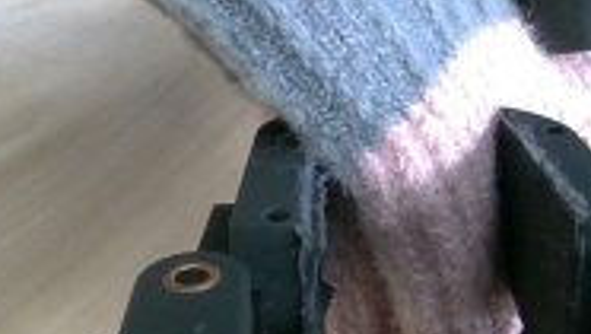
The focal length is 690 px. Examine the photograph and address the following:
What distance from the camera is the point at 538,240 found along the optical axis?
0.270ft

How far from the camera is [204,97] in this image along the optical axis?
0.732 feet

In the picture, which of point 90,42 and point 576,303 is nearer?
point 576,303

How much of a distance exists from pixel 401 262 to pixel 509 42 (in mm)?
44

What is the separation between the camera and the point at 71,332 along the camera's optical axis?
17.5 centimetres

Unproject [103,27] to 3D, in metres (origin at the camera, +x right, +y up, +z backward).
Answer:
(-0.057, 0.042, -0.210)

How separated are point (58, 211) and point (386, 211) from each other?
11.8 cm

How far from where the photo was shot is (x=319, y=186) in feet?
0.294

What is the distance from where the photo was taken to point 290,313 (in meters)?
0.078

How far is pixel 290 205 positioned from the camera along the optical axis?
79mm

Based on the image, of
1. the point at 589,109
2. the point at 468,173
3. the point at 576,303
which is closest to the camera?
the point at 576,303

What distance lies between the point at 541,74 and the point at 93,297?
0.123 metres

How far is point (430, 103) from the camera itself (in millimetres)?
93

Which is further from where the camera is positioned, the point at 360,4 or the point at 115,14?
the point at 115,14

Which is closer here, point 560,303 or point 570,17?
point 560,303

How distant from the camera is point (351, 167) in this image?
89 millimetres

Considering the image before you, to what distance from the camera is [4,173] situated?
179mm

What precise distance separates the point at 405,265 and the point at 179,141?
130 millimetres

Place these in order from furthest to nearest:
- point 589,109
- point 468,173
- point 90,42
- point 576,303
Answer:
point 90,42 > point 589,109 > point 468,173 > point 576,303

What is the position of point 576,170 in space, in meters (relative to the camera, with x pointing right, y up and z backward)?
(0.034, 0.000, -0.081)

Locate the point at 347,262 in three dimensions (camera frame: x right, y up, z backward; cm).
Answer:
(0.8, -1.3, -9.8)

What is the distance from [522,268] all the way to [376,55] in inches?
1.34
